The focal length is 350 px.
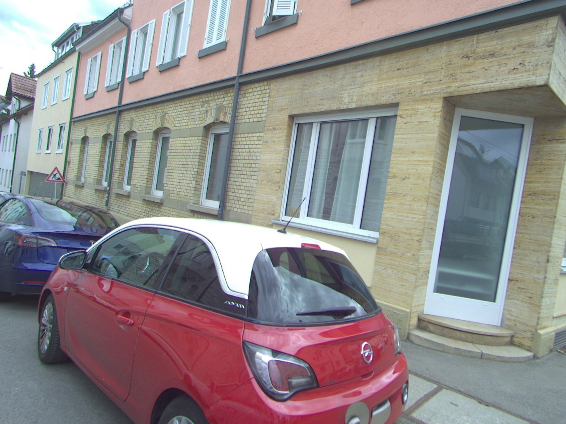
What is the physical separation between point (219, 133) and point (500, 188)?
6129 millimetres

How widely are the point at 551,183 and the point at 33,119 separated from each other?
2950 centimetres

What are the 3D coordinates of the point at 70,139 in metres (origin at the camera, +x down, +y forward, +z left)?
(-3.40, 17.28, 10.39)

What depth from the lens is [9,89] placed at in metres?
30.4

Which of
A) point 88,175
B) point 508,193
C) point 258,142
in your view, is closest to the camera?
point 508,193

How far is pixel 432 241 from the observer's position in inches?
193

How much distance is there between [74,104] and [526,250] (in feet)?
63.1

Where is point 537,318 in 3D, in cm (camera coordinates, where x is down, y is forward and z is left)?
(138, 460, -340)

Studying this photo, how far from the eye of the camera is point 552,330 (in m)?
4.86

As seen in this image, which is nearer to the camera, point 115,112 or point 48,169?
point 115,112

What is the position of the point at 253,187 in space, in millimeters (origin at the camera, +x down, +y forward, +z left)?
(-492, 7265, 620)

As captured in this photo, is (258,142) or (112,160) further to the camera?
(112,160)

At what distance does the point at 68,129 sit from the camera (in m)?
17.7

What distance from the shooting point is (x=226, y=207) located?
7.81 metres

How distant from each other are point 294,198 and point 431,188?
9.59 feet

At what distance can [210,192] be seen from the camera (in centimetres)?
900

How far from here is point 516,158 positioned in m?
5.02

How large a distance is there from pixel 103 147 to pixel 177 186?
21.5ft

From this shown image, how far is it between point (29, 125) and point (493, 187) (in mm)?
32552

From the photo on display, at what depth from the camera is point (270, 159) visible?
6960 millimetres

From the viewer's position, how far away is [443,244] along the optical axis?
16.3ft

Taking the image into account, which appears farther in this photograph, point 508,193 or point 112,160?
point 112,160

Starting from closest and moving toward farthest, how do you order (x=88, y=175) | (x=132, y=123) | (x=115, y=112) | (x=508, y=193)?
1. (x=508, y=193)
2. (x=132, y=123)
3. (x=115, y=112)
4. (x=88, y=175)
